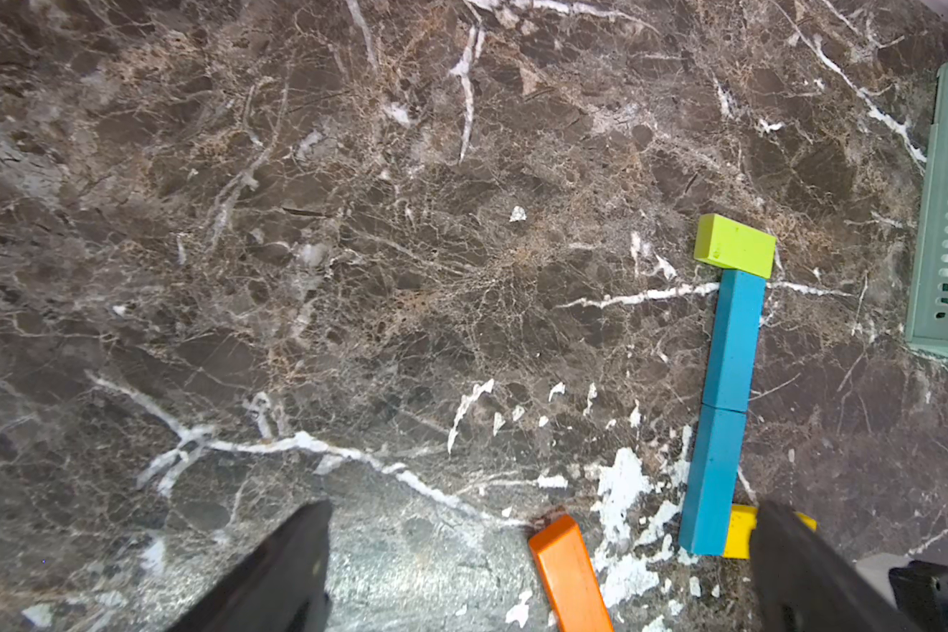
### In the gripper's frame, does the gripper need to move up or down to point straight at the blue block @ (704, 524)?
In the tool frame, pointing straight at the blue block @ (704, 524) requires the gripper to move down.

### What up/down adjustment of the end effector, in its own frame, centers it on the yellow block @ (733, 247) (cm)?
In the gripper's frame, the vertical correction needed to align with the yellow block @ (733, 247) is 5.4 cm down.

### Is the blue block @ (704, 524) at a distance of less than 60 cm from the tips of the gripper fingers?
yes

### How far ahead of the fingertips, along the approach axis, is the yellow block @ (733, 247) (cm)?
Roughly 23.8 cm.

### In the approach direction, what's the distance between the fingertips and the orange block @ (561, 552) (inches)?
4.6 in more.

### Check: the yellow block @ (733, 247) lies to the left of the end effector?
no

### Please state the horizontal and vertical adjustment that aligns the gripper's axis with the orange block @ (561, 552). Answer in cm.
Shift 1.0 cm to the right and 18.0 cm down.

